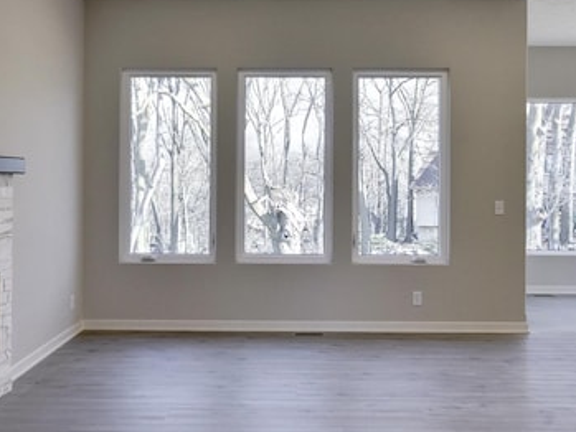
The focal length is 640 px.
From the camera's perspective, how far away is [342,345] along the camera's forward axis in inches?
200

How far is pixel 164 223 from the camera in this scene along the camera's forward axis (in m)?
5.59

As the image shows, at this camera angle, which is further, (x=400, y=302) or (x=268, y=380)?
(x=400, y=302)

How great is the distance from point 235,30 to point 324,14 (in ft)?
2.56

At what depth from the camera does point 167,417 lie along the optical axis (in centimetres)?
359

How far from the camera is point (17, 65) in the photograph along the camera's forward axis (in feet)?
13.5

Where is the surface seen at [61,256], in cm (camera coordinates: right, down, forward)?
(-177, 31, 505)

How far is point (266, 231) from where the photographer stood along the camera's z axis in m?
5.59

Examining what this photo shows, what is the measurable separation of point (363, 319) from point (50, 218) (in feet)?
8.75

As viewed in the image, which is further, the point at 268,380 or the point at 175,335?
the point at 175,335

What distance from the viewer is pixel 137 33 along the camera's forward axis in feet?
17.8

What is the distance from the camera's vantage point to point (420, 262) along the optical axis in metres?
5.52

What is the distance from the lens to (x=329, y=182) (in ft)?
18.1

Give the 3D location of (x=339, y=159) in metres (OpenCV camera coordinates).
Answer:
(0.44, -0.50, 5.52)

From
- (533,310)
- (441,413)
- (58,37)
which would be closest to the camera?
(441,413)

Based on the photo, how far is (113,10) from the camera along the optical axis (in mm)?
5405

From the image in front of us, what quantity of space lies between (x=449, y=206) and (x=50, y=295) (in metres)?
3.28

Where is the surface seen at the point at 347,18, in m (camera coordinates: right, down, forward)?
(0.51, -1.70, 5.40)

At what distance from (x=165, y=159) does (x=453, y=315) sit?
110 inches

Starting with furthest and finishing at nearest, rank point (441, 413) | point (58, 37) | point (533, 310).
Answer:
point (533, 310) → point (58, 37) → point (441, 413)

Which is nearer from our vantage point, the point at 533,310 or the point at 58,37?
the point at 58,37

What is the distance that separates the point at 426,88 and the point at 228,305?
99.9 inches

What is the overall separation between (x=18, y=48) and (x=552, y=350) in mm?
4420
